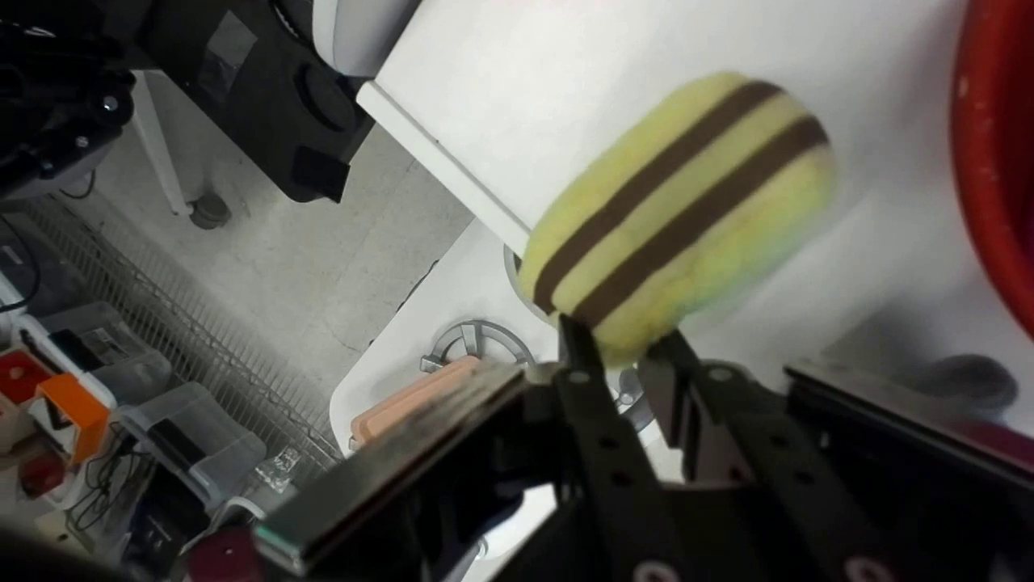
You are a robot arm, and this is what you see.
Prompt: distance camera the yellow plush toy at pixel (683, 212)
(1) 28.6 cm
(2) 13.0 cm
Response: 2

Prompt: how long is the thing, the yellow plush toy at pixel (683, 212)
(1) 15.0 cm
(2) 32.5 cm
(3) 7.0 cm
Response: 3

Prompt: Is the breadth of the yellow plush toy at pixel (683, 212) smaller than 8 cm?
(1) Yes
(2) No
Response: 1

